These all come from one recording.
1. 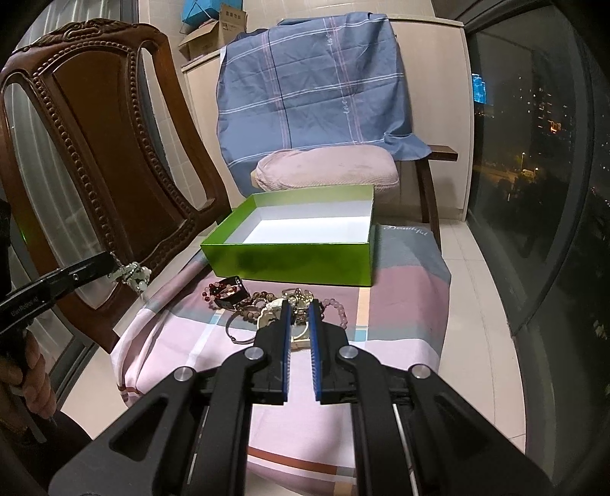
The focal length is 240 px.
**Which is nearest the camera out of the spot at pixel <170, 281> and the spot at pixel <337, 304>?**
The spot at pixel <337, 304>

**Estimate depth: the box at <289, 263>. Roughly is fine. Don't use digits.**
Thirty-three centimetres

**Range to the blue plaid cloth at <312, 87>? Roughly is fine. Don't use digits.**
Ninety-one centimetres

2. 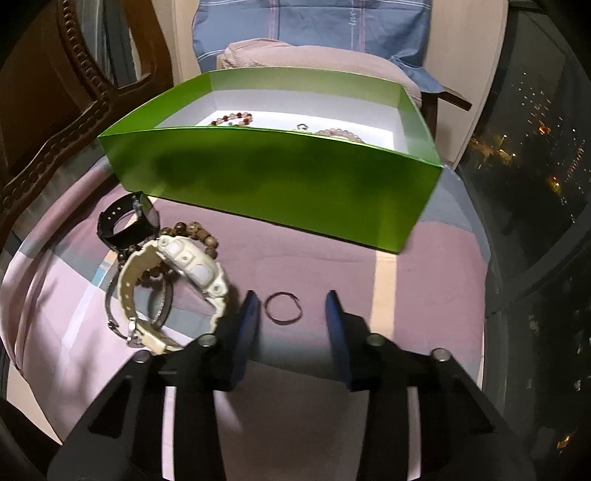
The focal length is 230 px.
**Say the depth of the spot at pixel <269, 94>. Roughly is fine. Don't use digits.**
Twenty-seven centimetres

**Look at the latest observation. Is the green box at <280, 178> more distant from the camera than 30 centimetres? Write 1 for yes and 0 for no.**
0

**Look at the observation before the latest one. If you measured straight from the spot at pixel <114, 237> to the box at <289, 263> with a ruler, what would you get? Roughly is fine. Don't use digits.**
Twenty-eight centimetres

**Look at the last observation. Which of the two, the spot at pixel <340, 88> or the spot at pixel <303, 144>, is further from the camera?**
The spot at pixel <340, 88>

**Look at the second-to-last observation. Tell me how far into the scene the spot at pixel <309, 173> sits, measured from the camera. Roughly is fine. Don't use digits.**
Fifty-four centimetres

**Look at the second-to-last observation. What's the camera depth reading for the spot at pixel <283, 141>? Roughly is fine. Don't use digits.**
One hundred three centimetres

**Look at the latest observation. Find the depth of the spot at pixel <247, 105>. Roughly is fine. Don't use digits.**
Twenty-nine centimetres

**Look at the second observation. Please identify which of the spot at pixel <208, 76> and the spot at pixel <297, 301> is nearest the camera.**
The spot at pixel <297, 301>

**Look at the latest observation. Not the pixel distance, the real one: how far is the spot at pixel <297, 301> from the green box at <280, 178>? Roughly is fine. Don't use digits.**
Seven centimetres

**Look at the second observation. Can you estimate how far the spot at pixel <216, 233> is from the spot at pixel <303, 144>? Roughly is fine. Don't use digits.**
Nine centimetres

